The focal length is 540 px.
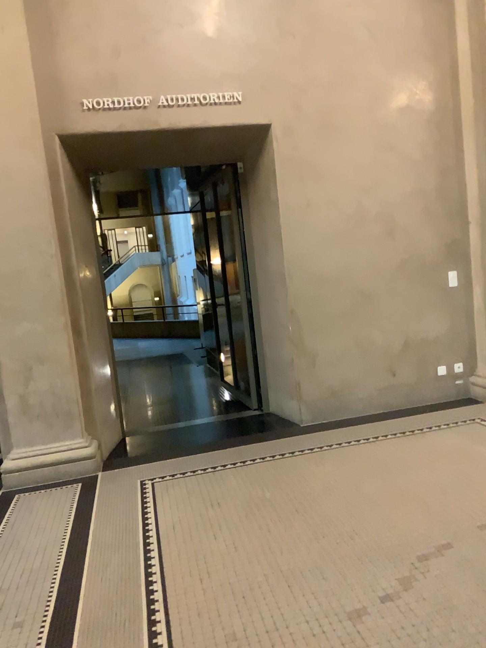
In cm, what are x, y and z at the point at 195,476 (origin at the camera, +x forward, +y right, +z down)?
(395, -35, 117)

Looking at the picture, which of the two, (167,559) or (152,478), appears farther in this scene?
(152,478)

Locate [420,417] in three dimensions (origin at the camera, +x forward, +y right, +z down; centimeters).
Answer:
(474, 158, 89)

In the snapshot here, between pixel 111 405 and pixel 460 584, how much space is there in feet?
10.9

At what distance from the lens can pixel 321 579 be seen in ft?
8.33

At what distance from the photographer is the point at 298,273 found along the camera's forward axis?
4.80 meters

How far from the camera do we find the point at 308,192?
4777 mm

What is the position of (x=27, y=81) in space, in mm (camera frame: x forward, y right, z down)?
(4090, -1634, -1801)

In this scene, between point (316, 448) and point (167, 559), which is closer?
point (167, 559)

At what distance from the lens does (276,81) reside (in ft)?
15.4

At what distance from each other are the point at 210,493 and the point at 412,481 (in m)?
1.33

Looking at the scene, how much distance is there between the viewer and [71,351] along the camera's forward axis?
4.32m

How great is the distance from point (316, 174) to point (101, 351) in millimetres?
2514

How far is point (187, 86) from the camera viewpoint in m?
4.49

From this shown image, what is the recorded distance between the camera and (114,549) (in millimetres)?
3014

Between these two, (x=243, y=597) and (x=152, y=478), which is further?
(x=152, y=478)

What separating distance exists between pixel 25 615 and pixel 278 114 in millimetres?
4071

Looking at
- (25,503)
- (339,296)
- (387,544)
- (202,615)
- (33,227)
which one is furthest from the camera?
(339,296)

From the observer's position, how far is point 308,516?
10.4 feet

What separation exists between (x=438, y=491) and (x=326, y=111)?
3.34 metres

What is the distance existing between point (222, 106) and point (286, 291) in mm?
1674

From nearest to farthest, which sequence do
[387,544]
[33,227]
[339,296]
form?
[387,544]
[33,227]
[339,296]

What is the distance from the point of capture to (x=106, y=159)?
4.96 meters
